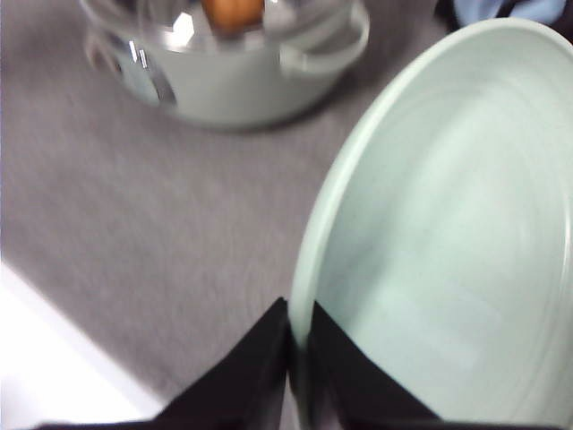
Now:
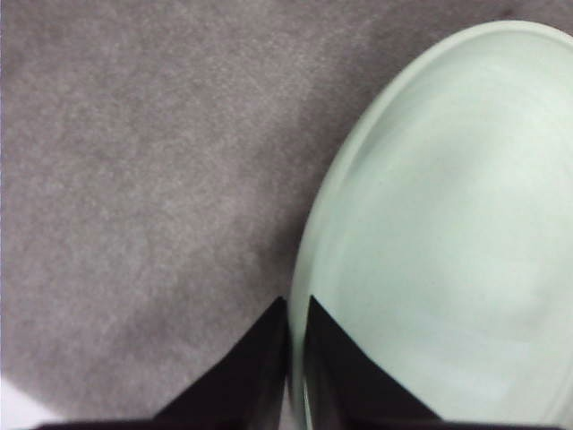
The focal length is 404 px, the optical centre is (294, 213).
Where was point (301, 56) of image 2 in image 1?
[227, 199]
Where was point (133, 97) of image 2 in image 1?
[158, 225]
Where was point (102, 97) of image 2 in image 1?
[146, 227]
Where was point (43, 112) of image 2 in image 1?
[124, 236]
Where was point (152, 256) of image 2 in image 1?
[165, 291]
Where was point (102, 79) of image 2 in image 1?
[147, 220]
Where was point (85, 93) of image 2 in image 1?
[140, 226]
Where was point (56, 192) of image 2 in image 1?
[128, 267]
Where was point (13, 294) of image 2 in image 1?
[109, 311]
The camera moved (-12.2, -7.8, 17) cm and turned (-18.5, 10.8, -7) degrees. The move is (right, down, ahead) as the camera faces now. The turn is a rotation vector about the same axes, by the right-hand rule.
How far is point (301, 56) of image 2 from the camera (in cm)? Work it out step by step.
Match in image 1: (227, 199)
Lens distortion: small
Corrected for the turn = (227, 199) rotated by (18.5, -10.8, 7) degrees = (148, 43)
Disparity in x = 148 - 301 = -153 px
Pixels from centre = 148 - 294 = -146 px
Depth = (focal length * move right - pixels from centre * move ahead) / disparity = (404 * (-12.2) - (-146) * 17) / (-153) = (-4928.8 - (-2482)) / (-153) = -2446.8 / (-153) = 16.0 cm
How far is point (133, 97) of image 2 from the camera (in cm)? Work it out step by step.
Match in image 1: (158, 225)
Lens distortion: small
Corrected for the turn = (158, 225) rotated by (18.5, -10.8, 7) degrees = (64, 61)
Disparity in x = 64 - 133 = -69 px
Pixels from centre = 64 - 294 = -230 px
Depth = (focal length * move right - pixels from centre * move ahead) / disparity = (404 * (-12.2) - (-230) * 17) / (-69) = (-4928.8 - (-3910)) / (-69) = -1018.8 / (-69) = 14.8 cm
